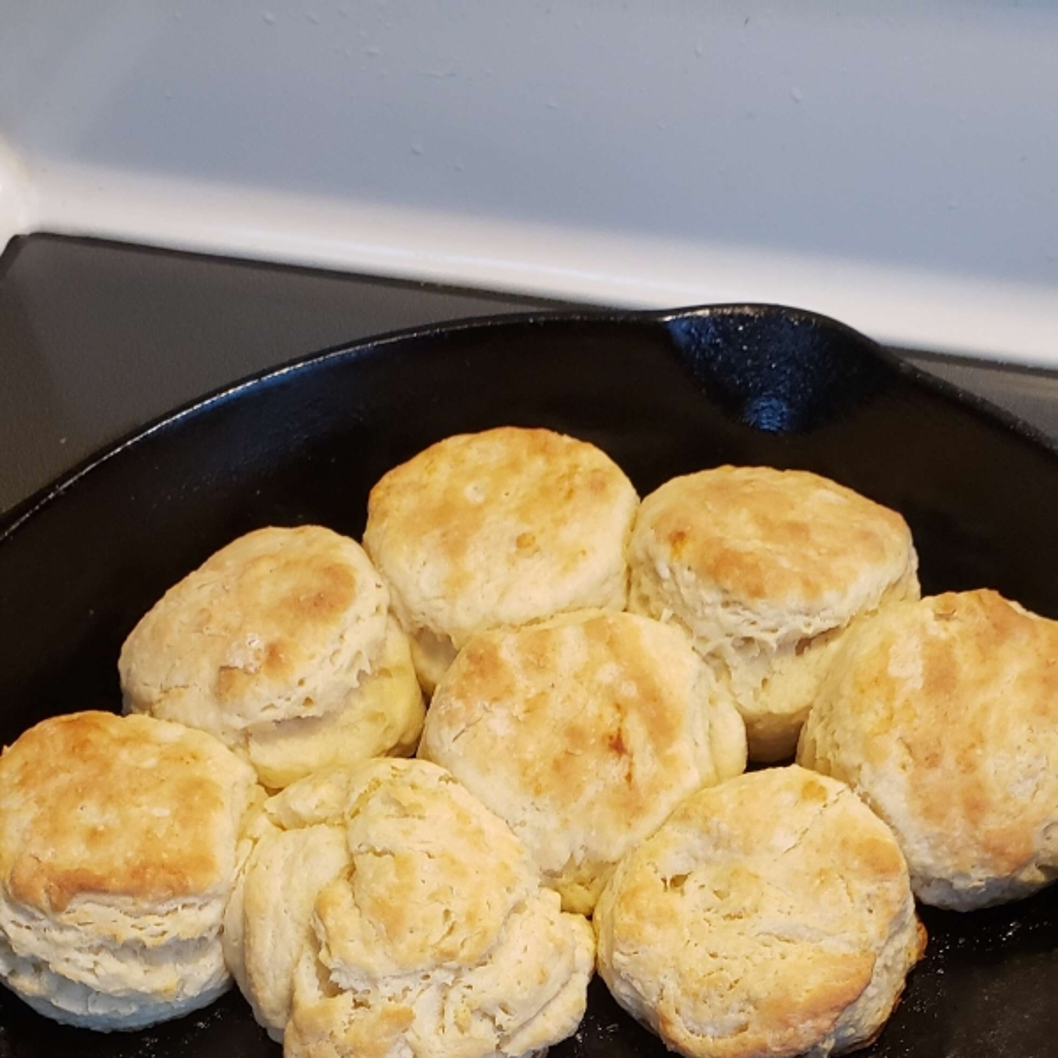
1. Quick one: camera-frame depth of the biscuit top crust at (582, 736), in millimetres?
Roughly 374 millimetres from the viewpoint.
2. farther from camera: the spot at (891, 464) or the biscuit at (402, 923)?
That's the spot at (891, 464).
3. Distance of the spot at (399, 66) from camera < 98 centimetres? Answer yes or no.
yes
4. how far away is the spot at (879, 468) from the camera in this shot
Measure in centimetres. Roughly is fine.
It's roughly 44 centimetres from the lens.
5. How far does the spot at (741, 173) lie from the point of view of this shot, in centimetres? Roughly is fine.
Maybe 50 centimetres.
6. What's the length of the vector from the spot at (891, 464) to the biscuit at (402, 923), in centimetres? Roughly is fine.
About 18 centimetres apart.
